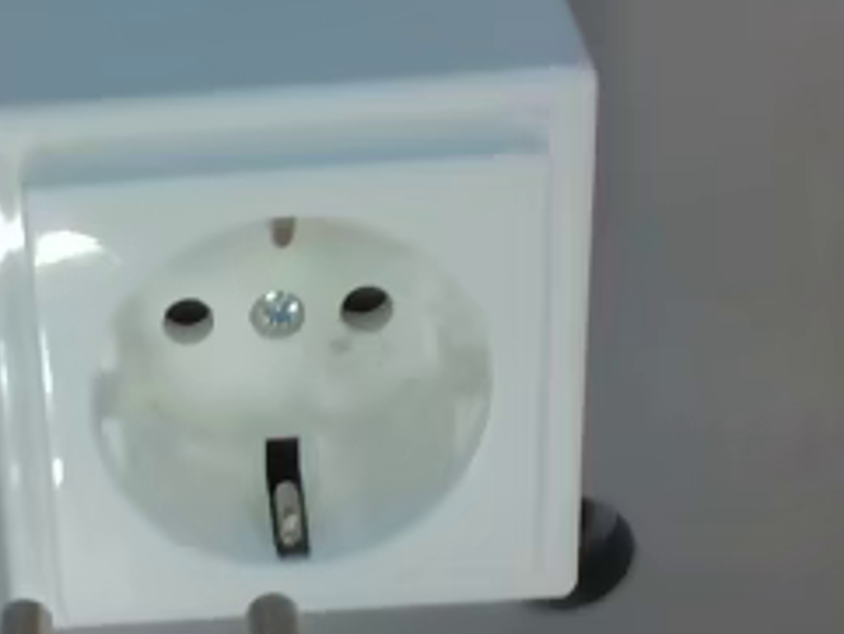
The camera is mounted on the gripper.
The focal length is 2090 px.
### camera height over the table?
It's 23.5 cm up.

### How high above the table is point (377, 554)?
Its height is 4.7 cm.

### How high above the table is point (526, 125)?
It's 4.2 cm up.

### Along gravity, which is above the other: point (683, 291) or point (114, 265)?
Point (114, 265) is higher.

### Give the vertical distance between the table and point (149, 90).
Its height is 3.8 cm.

